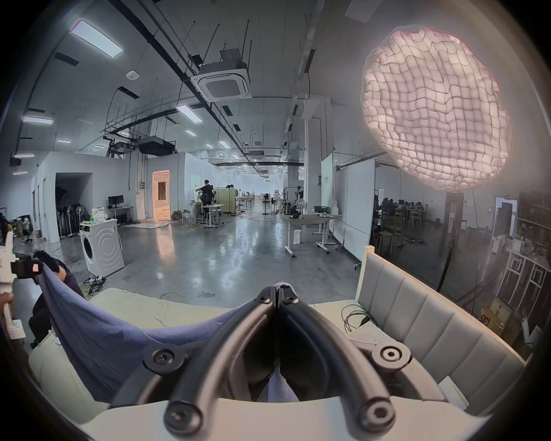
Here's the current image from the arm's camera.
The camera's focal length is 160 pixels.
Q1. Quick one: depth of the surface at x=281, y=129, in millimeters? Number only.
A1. 6725

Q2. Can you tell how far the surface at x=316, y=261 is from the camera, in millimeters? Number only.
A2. 2825

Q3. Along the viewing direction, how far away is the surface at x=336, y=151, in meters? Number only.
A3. 5.732

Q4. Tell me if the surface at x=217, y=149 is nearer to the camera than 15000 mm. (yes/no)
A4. yes

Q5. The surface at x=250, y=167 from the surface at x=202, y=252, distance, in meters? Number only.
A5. 4.695

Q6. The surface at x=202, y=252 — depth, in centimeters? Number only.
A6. 313.4

